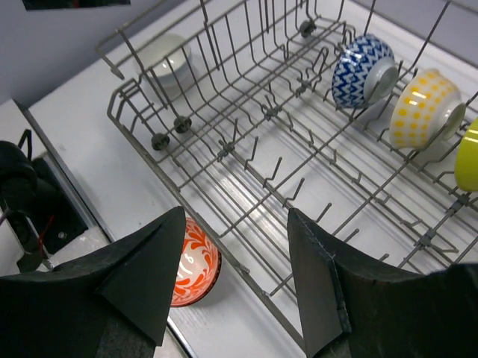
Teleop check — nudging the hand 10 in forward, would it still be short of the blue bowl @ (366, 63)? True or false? True
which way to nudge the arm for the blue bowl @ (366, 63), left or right right
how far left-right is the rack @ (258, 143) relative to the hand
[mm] right 26
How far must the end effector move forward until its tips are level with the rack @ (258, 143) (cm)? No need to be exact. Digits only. 30
